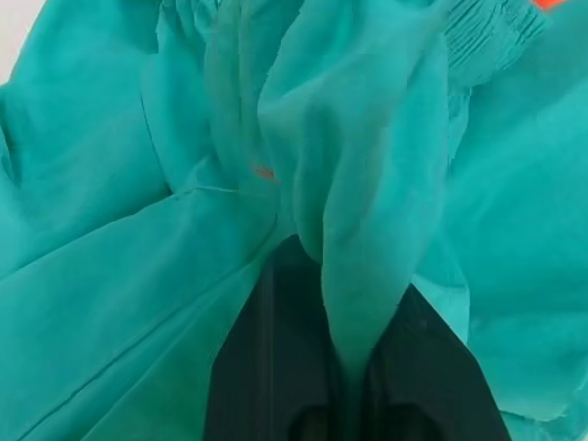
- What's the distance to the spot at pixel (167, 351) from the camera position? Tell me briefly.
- I'd estimate 10.1 centimetres.
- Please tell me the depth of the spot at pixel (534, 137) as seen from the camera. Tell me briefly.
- Estimated at 12.4 centimetres.
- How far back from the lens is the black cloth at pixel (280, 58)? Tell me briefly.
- I don't see any black cloth in this image.
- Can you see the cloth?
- Yes.
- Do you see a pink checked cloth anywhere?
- No.
